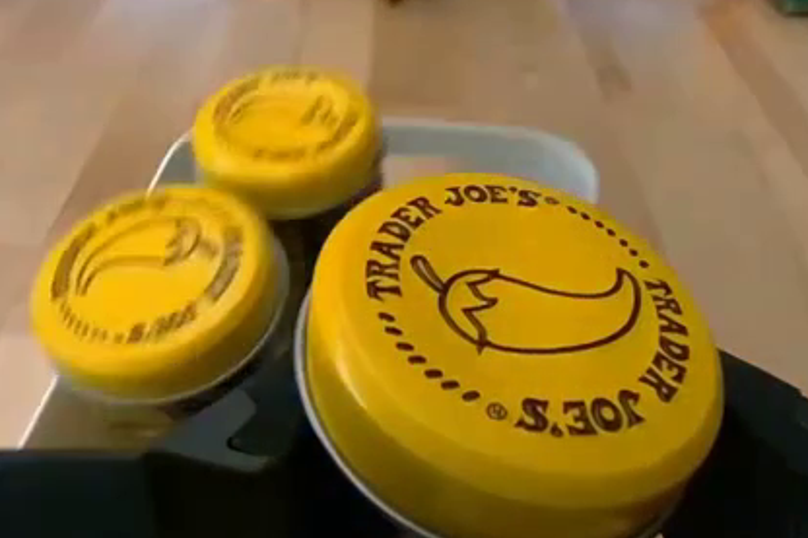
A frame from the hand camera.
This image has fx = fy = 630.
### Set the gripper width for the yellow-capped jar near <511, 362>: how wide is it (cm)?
4.5 cm

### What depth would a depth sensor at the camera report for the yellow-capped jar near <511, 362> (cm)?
6.6 cm

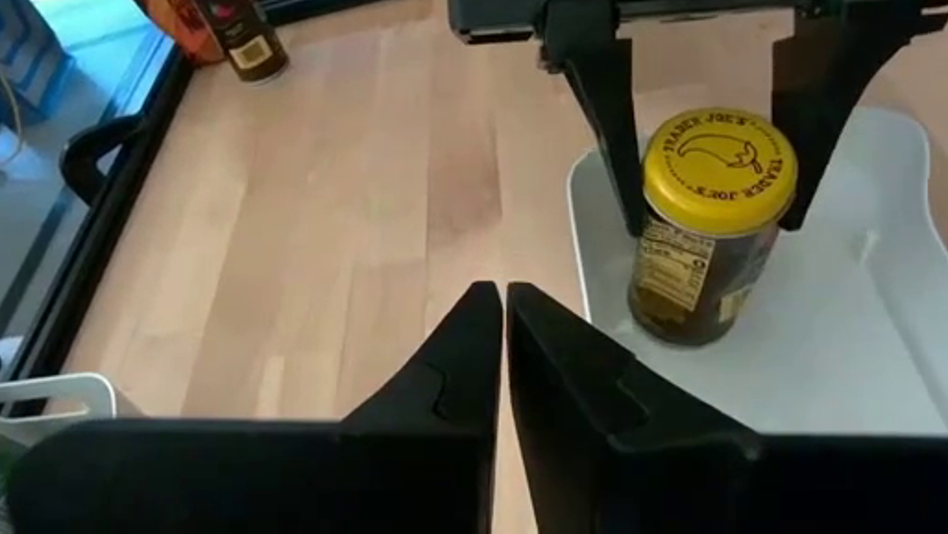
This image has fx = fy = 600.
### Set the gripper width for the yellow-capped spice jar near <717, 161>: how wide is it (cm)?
4.2 cm

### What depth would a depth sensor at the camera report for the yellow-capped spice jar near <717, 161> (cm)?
20.5 cm

